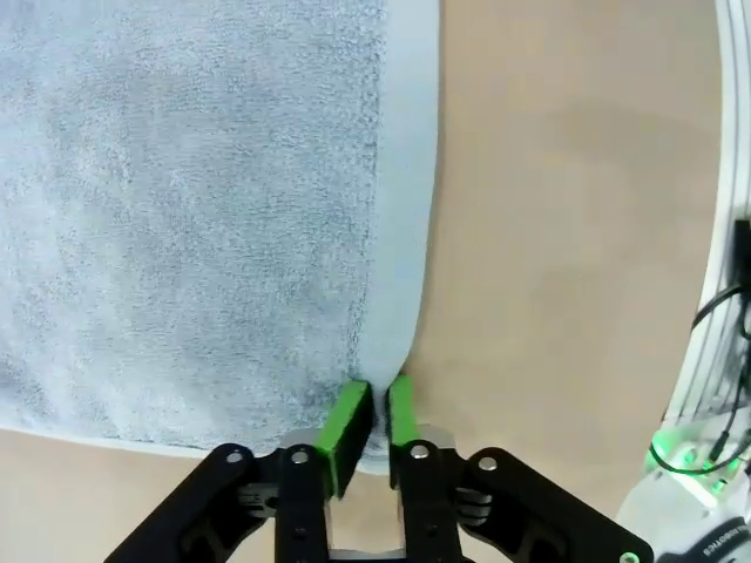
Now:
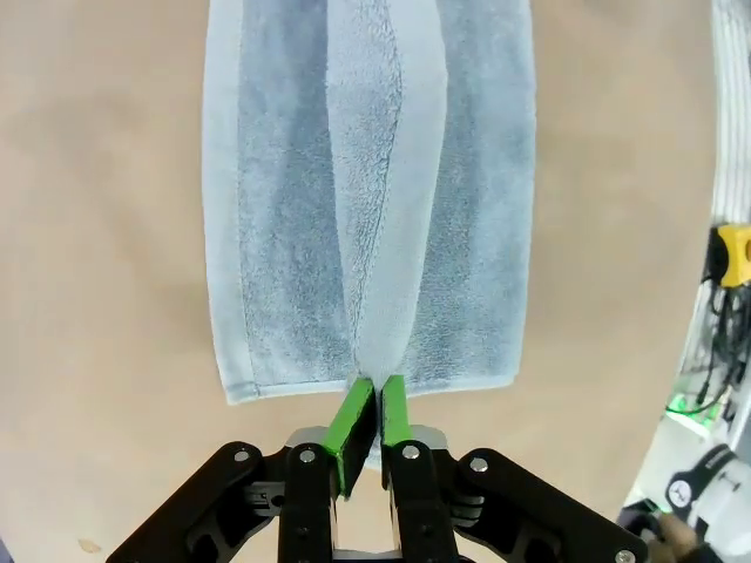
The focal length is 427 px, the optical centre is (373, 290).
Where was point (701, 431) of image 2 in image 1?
[707, 499]
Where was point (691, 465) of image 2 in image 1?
[686, 547]
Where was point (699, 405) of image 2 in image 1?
[713, 461]
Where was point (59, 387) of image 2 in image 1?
out of view
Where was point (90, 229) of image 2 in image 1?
out of view
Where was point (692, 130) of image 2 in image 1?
[659, 36]
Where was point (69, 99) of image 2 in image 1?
out of view
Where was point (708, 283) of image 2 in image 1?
[736, 297]
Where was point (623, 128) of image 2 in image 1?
[469, 28]
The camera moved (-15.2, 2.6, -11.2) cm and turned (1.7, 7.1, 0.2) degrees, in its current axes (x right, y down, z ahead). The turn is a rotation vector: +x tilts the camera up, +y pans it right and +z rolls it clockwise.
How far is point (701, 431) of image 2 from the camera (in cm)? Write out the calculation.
Match in image 1: (707, 499)
Lens distortion: too large to triangulate
Estimated depth ≈ 44.1 cm
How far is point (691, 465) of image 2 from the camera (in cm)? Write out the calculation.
Match in image 1: (686, 547)
Lens distortion: too large to triangulate
Estimated depth ≈ 41.4 cm
